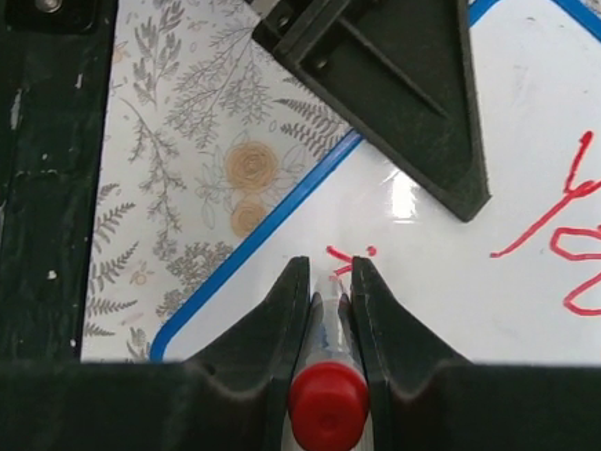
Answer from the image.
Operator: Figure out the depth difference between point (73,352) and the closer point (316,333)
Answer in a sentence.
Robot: Subtracting the depth of point (316,333) from that of point (73,352) gives 313 mm.
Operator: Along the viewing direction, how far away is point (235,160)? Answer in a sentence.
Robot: The depth of point (235,160) is 418 mm.
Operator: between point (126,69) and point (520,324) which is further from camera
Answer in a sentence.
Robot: Out of point (126,69) and point (520,324), the one further from the camera is point (126,69).
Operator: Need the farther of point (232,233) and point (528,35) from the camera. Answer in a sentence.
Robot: Out of point (232,233) and point (528,35), the one further from the camera is point (232,233).
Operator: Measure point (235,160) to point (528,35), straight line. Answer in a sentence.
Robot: Point (528,35) lies at a distance from point (235,160) of about 273 mm.
